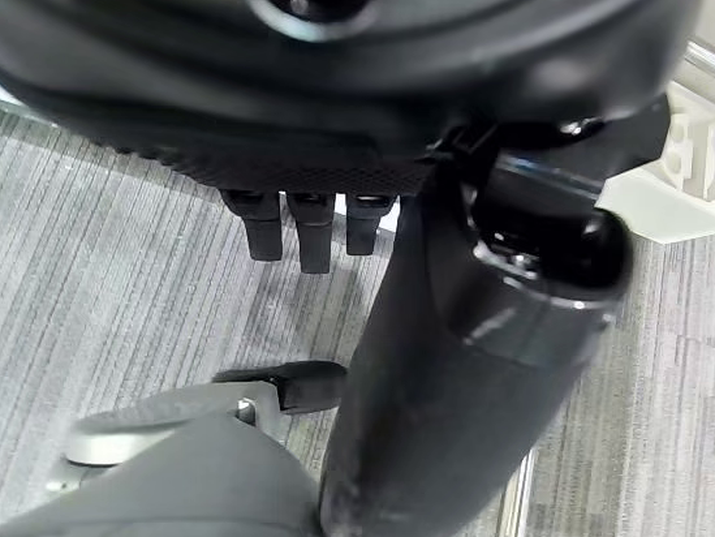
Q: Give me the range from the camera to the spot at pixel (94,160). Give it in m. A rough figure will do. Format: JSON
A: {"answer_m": 0.50}
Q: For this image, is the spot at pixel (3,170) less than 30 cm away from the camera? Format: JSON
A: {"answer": false}
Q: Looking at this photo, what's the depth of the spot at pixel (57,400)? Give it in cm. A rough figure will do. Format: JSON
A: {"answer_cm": 46}
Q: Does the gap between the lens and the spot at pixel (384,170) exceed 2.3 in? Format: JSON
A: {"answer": true}
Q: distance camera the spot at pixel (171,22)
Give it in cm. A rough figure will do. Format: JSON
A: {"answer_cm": 5}
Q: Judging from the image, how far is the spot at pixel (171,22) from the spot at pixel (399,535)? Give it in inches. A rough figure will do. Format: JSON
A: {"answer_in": 4}
